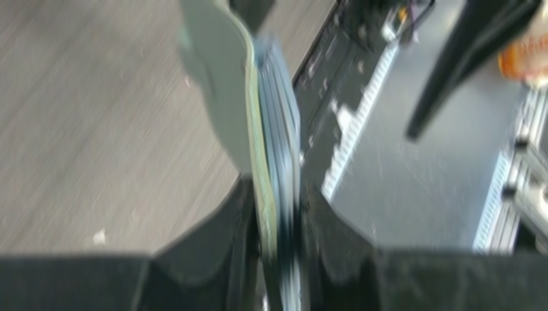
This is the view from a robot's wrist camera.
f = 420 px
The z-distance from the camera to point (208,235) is 0.094 metres.
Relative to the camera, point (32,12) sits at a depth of 0.396 metres.
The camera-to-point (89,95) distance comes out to 0.421 metres.
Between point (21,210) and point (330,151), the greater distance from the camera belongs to point (330,151).
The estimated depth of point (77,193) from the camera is 0.412 metres.
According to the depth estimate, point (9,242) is 0.381 metres from the camera.
